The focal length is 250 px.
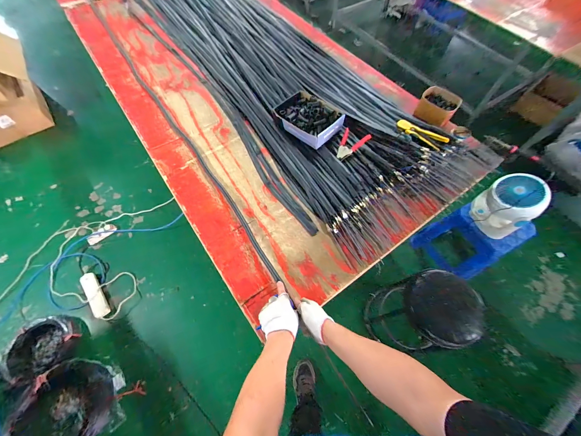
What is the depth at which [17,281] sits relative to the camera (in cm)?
152.9

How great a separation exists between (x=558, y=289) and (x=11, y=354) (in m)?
2.791

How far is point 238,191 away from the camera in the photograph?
969 millimetres

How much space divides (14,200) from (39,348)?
118.0 cm

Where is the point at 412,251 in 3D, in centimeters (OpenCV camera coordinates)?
(74.2, 20.4, 151.1)

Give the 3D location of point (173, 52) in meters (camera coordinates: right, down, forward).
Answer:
(-0.661, -0.941, 1.403)

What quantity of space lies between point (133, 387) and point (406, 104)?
2013mm

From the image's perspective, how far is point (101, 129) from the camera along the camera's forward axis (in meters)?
2.212

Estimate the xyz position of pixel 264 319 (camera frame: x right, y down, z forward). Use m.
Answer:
(-0.069, 0.269, 0.655)

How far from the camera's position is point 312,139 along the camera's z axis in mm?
1000

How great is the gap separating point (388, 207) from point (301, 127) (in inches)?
18.71

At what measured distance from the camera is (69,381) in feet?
4.084

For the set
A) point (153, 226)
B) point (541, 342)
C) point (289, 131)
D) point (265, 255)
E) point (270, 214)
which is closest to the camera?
point (265, 255)

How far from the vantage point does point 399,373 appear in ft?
1.542

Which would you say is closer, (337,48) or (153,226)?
(337,48)

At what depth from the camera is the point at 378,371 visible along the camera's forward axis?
1.618 ft

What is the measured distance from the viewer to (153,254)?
1552mm

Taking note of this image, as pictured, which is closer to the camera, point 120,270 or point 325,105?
point 325,105

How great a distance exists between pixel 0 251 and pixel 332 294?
7.507 feet

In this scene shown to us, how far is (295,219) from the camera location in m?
0.904

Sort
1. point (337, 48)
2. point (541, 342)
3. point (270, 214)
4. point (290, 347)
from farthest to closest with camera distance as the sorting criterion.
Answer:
point (337, 48) → point (541, 342) → point (270, 214) → point (290, 347)

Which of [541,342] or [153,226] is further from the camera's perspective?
[153,226]

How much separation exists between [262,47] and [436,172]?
1170 mm
